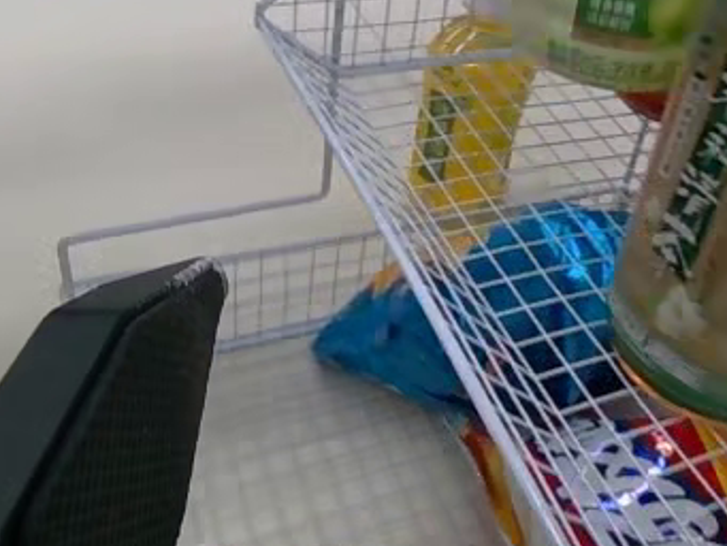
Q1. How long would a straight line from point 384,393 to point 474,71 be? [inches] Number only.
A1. 6.1

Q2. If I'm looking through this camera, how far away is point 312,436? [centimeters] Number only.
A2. 36.6

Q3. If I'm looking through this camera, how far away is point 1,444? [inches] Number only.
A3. 2.6

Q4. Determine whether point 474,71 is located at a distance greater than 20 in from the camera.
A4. No

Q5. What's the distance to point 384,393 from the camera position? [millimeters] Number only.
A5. 382

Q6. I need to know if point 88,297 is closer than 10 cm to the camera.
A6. Yes

